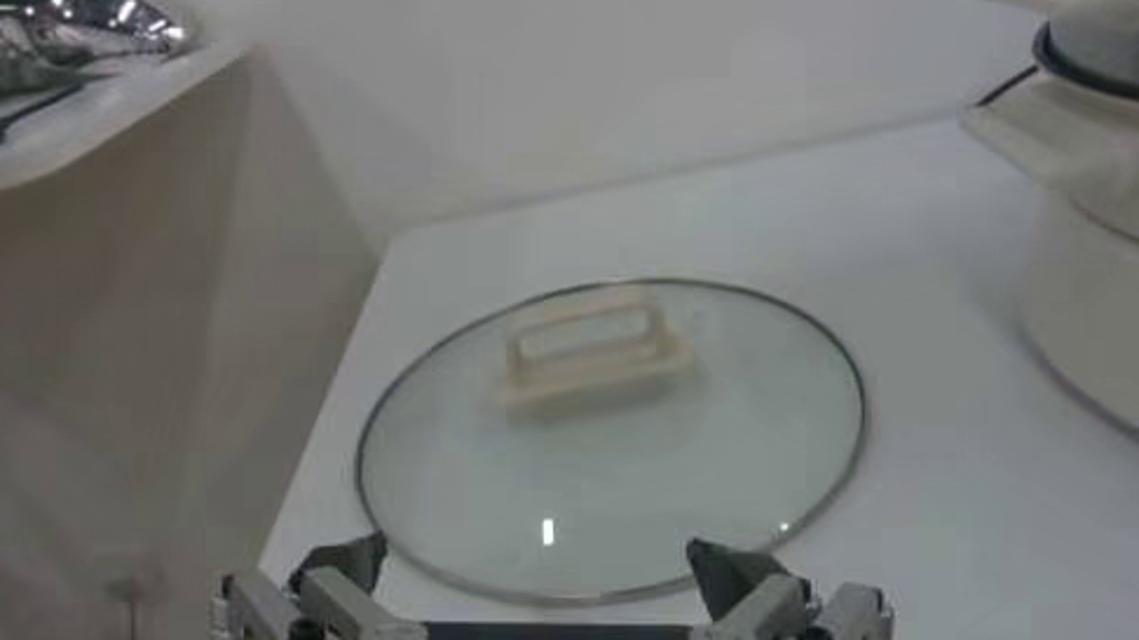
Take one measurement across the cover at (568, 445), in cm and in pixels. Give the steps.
Actual span ≈ 27.7 cm
Endpoints: (355, 467), (868, 416)
Span in pixels = √((868 − 355)² + (467 − 416)²) = 516 px
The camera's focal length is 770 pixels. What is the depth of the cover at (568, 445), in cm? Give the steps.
Depth = focal length × actual span ÷ span in pixels = 770 × 27.7 ÷ 516 = 41.3 cm
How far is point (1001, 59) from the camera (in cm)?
65.7
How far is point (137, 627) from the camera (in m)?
1.116
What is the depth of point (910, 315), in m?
0.449
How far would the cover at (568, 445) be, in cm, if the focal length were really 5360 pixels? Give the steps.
Depth = focal length × actual span ÷ span in pixels = 5360 × 27.7 ÷ 516 = 287.7 cm
